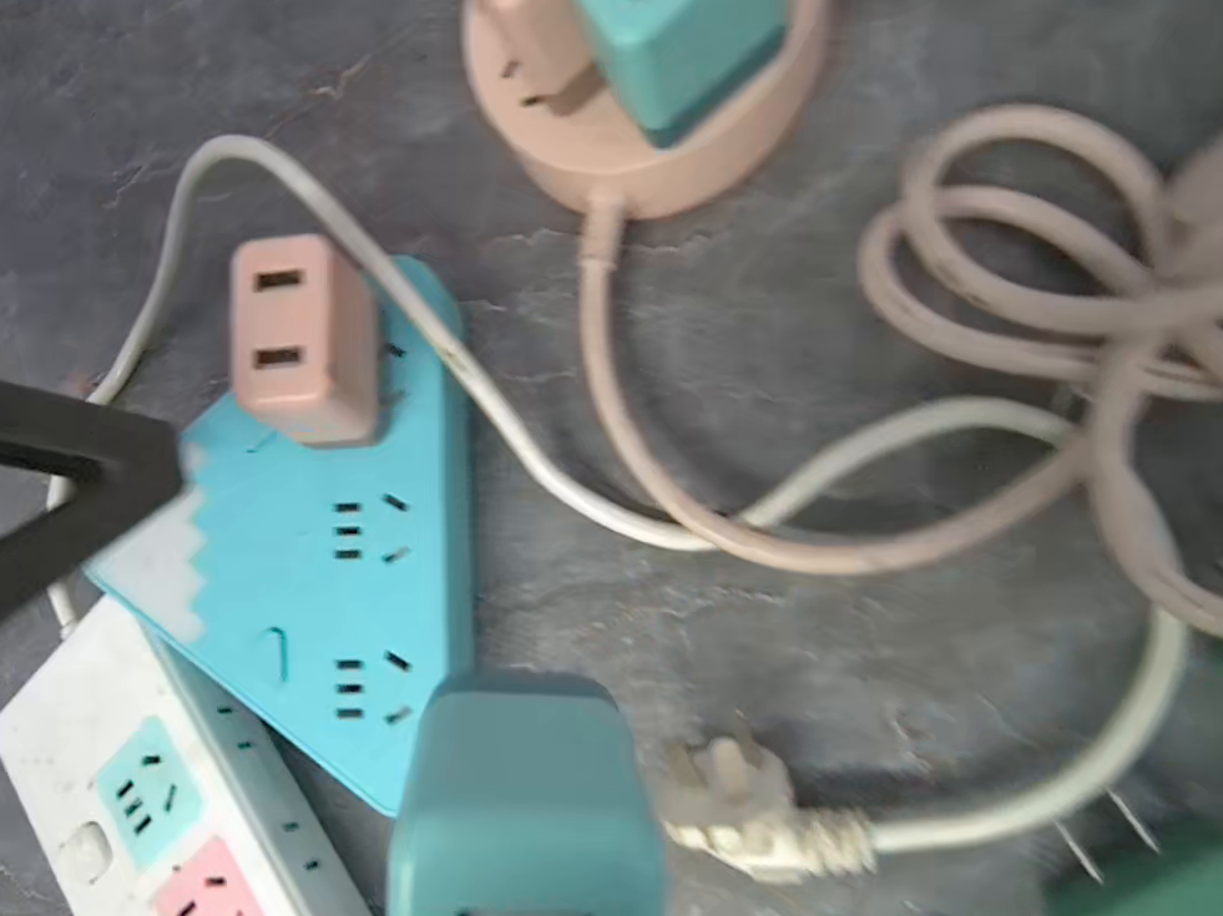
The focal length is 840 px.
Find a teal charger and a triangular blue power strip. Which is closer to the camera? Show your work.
Teal charger: pixel (525, 855), depth ~ 7.6 cm
Triangular blue power strip: pixel (292, 575), depth ~ 24.3 cm
Comparison: 7.6 < 24.3
Closer: teal charger
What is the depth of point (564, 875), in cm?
7.6
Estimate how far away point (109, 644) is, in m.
0.28
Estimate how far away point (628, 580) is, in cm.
24.5
